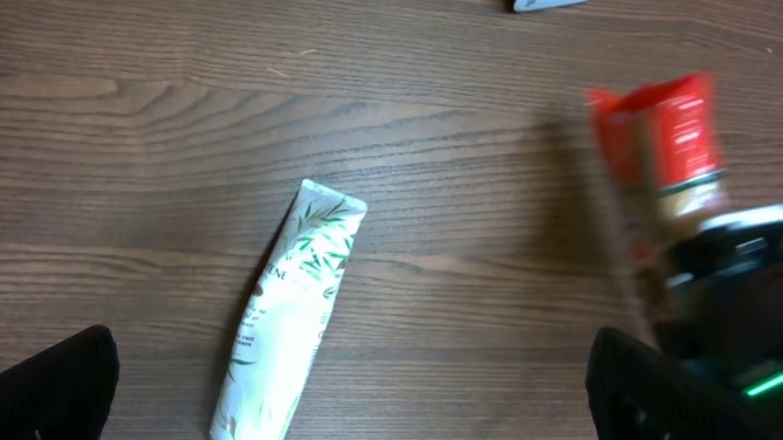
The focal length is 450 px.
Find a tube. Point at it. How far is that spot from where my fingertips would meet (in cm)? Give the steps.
Where the fingertips would meet: pixel (342, 352), depth ≈ 9.5 cm
Tube: pixel (287, 314), depth ≈ 29.2 cm
Forward = object depth - fingertip depth = 29.2 - 9.5 = 19.7 cm
Right of the fingertips ≈ -3.8 cm
Down from the fingertips ≈ 4.5 cm
Straight-line distance = sqrt(forward^2 + right^2 + down^2) = sqrt(19.7^2 + (-3.8)^2 + 4.5^2) = 20.6 cm
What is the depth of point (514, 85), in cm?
37.5
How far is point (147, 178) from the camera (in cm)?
32.3
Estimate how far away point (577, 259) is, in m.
0.38
